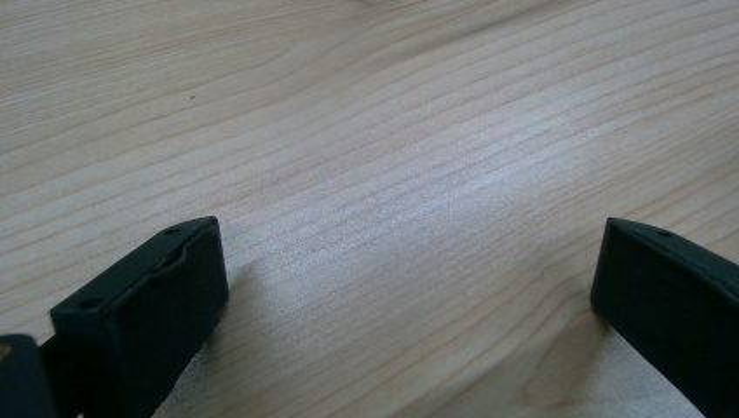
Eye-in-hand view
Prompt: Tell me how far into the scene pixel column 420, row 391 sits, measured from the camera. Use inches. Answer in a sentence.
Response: Pixel column 420, row 391 has a depth from the camera of 3.5 in.

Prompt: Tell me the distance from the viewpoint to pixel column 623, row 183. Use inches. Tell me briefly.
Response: The depth of pixel column 623, row 183 is 4.5 in.

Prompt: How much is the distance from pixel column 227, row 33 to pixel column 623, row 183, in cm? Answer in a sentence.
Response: The direct distance between pixel column 227, row 33 and pixel column 623, row 183 works out to 14.5 cm.

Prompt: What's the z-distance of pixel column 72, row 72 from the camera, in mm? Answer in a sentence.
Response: The range from the camera to pixel column 72, row 72 is 132 mm.

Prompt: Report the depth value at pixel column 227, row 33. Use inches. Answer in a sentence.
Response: Measured from the camera, pixel column 227, row 33 is 5.5 in away.

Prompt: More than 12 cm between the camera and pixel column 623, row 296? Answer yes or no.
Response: No.

